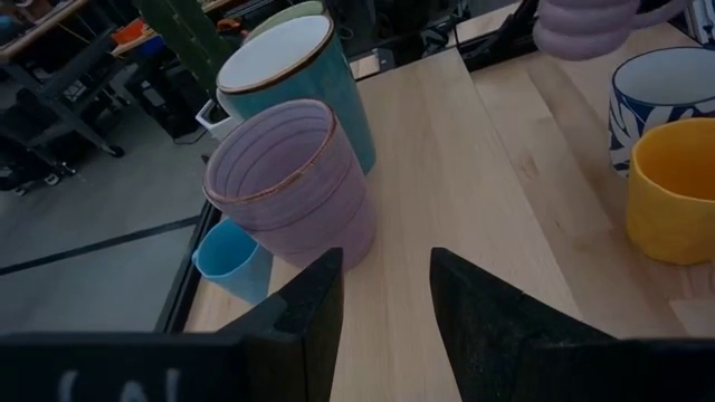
Query: Measuring distance in pixels from the image's bottom edge, which of the ribbed lavender mug at (x=294, y=151) or the flower-patterned white mug at (x=664, y=83) is closer?
Result: the ribbed lavender mug
Query: If you cut the photo vertically between the flower-patterned white mug at (x=664, y=83) and the blue mug at (x=288, y=66), would the blue mug at (x=288, y=66) be on the left-hand piece?
Result: yes
Query: Would nudging the flower-patterned white mug at (x=664, y=83) leftward in the camera's view give it more room from the ribbed lavender mug at (x=294, y=151)?
Result: no
